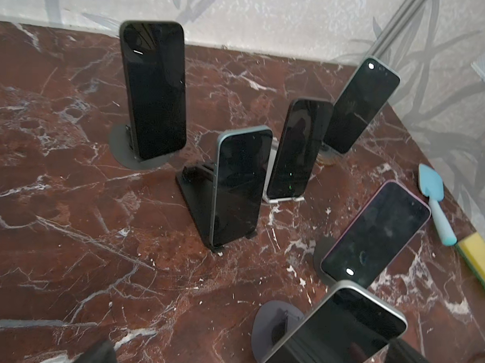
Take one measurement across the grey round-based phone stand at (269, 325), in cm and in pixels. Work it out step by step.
Physical size ≈ 7.3 cm
Edges: (251, 344), (290, 304)
Size in pixels = √((290 - 251)² + (344 - 304)²) = 56 px
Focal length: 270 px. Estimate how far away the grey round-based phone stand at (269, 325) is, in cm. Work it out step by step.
Distance = focal length × physical size / size in pixels = 270 × 7.3 / 56 = 35.2 cm
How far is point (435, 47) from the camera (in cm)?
71.5
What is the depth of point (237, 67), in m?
0.585
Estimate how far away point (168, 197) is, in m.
0.380
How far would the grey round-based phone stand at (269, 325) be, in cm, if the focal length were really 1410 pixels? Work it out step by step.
Distance = focal length × physical size / size in pixels = 1410 × 7.3 / 56 = 183.8 cm
